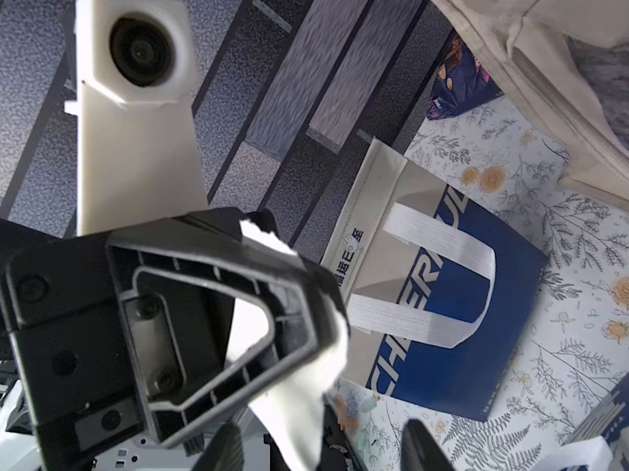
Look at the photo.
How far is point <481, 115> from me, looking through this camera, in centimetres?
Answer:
60.3 cm
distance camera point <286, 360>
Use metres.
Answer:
0.090 m
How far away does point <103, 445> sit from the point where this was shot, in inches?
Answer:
5.0 in
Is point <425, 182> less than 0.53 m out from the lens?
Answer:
Yes
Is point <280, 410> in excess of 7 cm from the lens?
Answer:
Yes
